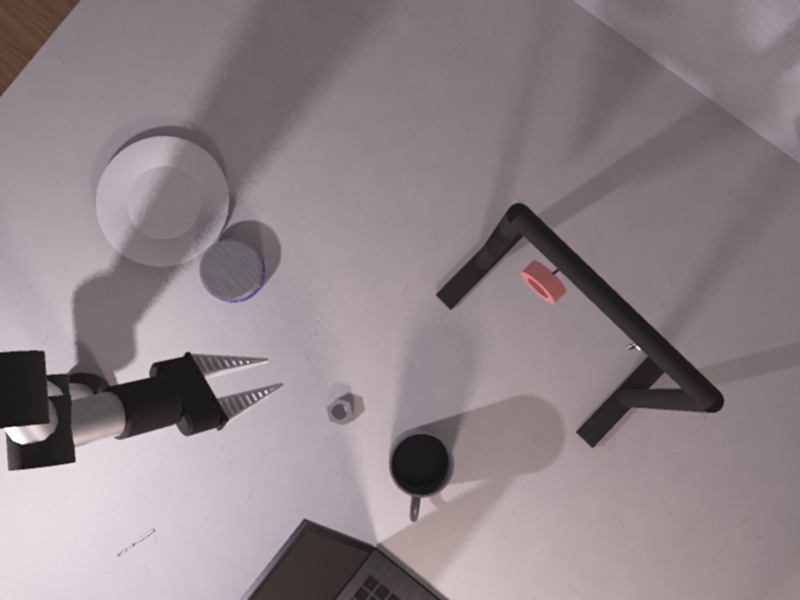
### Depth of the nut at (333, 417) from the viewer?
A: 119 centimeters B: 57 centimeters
A

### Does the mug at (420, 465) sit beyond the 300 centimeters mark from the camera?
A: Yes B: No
B

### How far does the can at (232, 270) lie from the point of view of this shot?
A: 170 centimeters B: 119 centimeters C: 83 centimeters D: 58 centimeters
B

